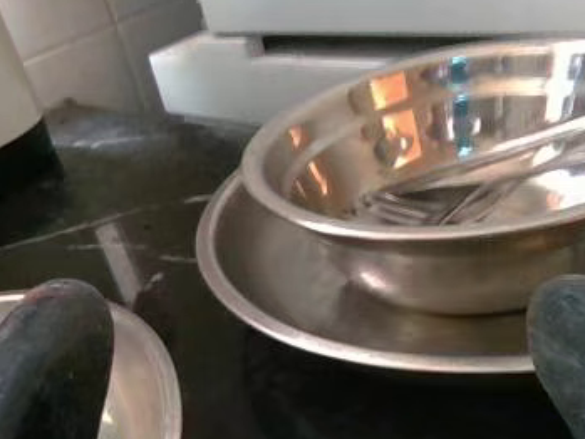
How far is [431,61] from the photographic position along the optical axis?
26.4 centimetres

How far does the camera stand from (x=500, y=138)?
257 millimetres

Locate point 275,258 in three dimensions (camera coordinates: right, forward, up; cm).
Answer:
(-0.6, 24.4, -1.5)

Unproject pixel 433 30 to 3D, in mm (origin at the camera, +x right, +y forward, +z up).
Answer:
(71, 354, 95)

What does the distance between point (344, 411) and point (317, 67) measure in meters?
0.269

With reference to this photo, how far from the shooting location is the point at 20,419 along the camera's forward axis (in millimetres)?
66

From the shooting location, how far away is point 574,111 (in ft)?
0.800

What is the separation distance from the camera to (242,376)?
0.222 metres

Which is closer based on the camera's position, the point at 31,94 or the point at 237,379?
the point at 237,379

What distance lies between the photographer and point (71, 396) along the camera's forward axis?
0.079 meters

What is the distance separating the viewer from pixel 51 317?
3.38 inches

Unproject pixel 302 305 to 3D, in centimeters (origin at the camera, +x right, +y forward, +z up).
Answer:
(0.3, 23.0, -3.1)

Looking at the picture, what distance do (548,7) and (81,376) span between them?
0.275 meters

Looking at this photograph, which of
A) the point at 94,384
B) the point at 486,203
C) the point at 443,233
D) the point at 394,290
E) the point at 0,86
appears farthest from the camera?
the point at 0,86

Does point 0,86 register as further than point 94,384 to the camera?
Yes

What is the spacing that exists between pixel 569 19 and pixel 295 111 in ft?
0.414

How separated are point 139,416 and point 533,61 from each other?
18.5 centimetres

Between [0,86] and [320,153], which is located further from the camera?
[0,86]

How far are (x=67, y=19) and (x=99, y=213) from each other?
1.001 feet

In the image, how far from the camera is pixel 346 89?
0.852 ft

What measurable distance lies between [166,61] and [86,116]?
0.261 feet

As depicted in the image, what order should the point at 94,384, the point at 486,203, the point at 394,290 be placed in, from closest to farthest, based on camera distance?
the point at 94,384
the point at 394,290
the point at 486,203

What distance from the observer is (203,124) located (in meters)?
0.464
